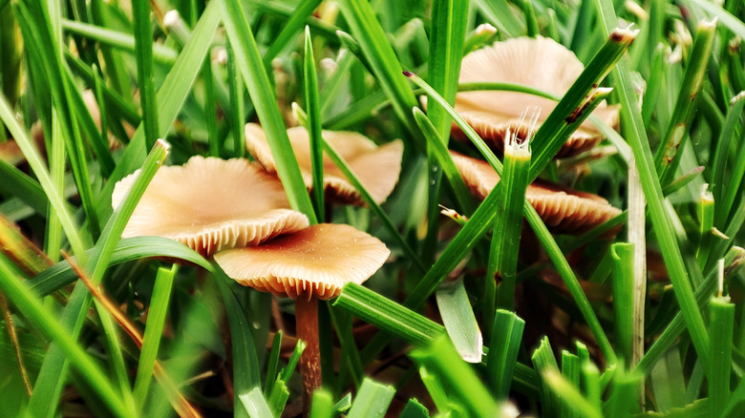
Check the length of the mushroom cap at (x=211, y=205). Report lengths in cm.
around 3.6 cm
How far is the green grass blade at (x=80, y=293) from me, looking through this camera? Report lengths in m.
around 0.118 m
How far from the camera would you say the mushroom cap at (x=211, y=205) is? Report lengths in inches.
around 5.9 in
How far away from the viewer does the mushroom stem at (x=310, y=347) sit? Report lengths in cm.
around 13.6 cm
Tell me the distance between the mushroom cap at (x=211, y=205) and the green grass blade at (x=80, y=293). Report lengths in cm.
around 3.8 cm
